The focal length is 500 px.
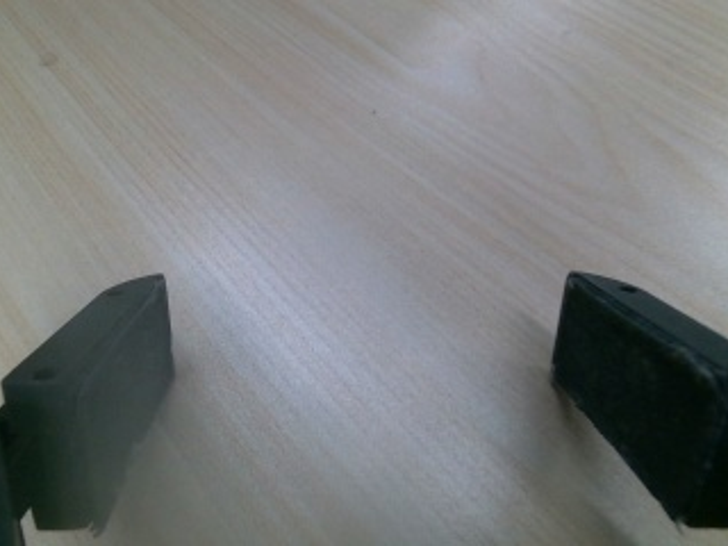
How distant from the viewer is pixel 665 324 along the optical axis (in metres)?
0.075

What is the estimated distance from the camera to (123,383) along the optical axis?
0.232 feet

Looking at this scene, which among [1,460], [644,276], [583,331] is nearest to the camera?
[1,460]

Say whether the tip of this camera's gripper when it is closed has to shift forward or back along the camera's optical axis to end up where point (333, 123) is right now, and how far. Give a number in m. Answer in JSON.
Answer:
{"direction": "forward", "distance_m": 0.023}

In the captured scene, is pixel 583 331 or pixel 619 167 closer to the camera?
pixel 583 331

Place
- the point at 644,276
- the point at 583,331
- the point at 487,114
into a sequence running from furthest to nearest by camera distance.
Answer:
the point at 487,114
the point at 644,276
the point at 583,331

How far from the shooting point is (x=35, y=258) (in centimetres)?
11.0

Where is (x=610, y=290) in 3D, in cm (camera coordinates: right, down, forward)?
(4.0, 0.3, 8.4)

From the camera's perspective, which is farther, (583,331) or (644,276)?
(644,276)

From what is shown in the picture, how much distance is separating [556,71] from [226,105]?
9.7 centimetres

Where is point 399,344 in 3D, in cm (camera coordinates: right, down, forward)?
(0.7, 1.5, 10.7)

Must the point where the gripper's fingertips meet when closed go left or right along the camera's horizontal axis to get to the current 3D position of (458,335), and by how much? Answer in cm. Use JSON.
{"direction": "right", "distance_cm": 2.2}

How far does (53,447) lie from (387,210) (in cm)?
8.7

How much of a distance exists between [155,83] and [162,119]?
1.5 centimetres

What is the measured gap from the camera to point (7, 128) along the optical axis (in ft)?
0.421

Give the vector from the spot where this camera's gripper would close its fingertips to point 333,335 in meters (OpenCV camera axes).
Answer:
(-0.005, 0.005, -0.006)

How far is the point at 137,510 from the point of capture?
8.7cm

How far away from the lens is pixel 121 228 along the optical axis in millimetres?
116

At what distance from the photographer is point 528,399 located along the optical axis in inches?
4.07

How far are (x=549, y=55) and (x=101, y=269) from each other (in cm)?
14.1

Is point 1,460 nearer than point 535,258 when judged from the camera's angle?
Yes

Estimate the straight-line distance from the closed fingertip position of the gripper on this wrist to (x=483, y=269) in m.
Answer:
0.031

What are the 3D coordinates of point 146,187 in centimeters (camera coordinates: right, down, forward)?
(-5.6, -2.2, 12.2)

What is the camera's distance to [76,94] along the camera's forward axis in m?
0.136

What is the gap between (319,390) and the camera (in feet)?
0.331

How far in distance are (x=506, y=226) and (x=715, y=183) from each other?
0.057 m
